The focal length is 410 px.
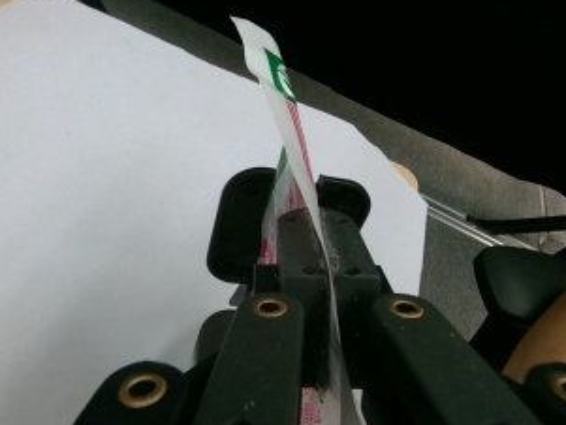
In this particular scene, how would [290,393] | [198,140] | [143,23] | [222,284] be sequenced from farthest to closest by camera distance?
[143,23], [198,140], [222,284], [290,393]

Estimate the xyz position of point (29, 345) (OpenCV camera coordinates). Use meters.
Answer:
(-0.161, 0.084, 0.252)

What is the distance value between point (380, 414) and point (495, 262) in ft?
1.329

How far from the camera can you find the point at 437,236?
1.357 metres

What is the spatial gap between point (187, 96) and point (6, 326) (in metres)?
0.273

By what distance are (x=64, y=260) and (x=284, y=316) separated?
27.2 centimetres

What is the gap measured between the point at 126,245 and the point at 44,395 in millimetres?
114

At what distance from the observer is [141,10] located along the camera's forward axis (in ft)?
5.001

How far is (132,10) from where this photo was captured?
1.508m

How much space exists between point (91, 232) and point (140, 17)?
1447mm

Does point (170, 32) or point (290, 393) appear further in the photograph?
point (170, 32)

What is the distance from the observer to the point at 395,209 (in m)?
0.423

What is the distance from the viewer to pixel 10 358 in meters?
0.245

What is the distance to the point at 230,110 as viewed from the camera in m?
0.437

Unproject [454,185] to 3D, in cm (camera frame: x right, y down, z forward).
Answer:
(64.5, -10.3, 154.7)

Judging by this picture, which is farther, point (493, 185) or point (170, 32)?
point (493, 185)

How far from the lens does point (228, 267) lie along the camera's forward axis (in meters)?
0.210

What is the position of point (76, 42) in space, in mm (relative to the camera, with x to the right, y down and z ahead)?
(-220, -181, 427)

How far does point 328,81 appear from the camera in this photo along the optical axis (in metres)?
1.342

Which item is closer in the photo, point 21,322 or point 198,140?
point 21,322

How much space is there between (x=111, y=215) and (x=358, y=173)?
9.78 inches

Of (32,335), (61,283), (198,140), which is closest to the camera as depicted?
(32,335)

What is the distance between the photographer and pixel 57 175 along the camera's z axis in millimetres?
328
